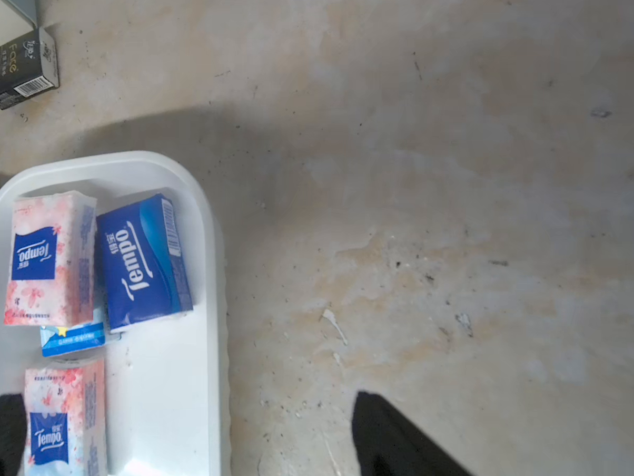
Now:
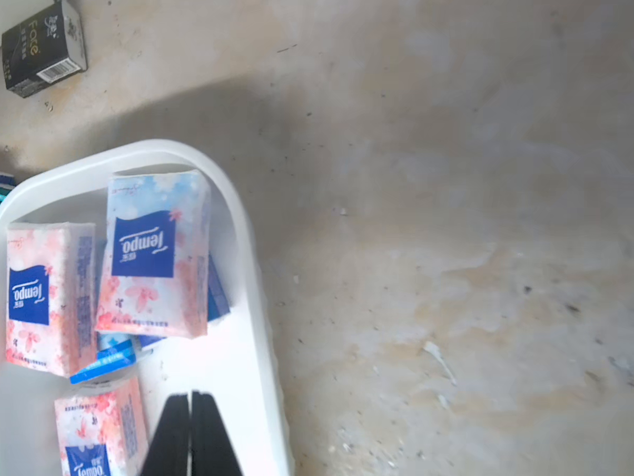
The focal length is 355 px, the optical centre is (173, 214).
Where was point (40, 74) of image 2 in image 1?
[17, 88]
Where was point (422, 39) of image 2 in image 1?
[323, 69]
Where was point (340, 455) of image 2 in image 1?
[258, 411]
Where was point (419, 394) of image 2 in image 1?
[319, 353]
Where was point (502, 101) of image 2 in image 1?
[379, 118]
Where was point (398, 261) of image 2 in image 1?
[304, 245]
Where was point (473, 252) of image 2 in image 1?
[359, 235]
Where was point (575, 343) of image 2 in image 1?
[431, 305]
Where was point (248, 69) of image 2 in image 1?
[191, 90]
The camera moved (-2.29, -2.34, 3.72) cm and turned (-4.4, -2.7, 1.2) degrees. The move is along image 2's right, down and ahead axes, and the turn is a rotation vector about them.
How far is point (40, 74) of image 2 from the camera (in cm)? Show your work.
Same point in image 1: (17, 88)
Lens distortion: small, but non-square pixels can throw off triangulation
Depth by eye: about 26.7 cm
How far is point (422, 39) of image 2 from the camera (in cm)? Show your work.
Same point in image 1: (323, 69)
Lens distortion: small, but non-square pixels can throw off triangulation
Depth by eye: about 18.6 cm
